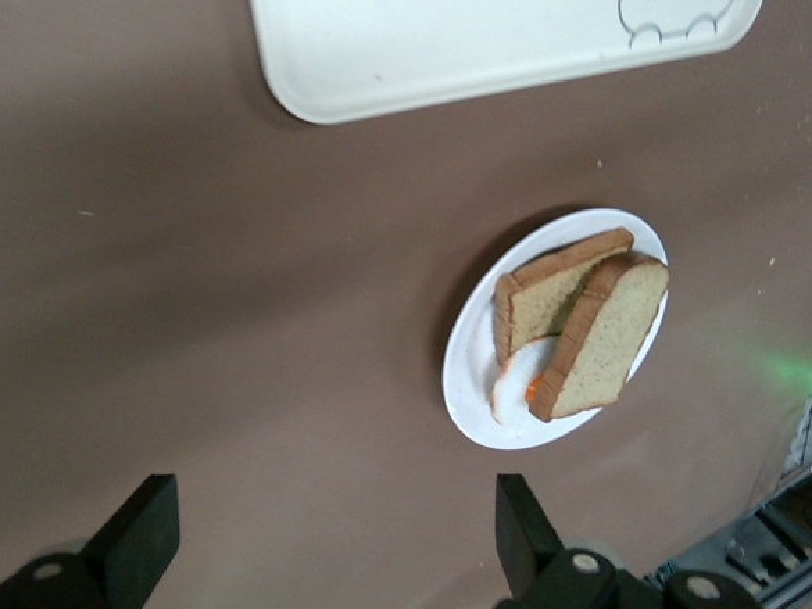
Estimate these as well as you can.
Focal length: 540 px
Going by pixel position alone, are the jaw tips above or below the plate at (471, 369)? below
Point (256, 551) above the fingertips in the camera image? no
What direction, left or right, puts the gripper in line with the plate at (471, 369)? right
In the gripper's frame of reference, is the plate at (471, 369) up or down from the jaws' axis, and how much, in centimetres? 2.9 down
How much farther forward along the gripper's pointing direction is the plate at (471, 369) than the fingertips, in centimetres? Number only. 25.8
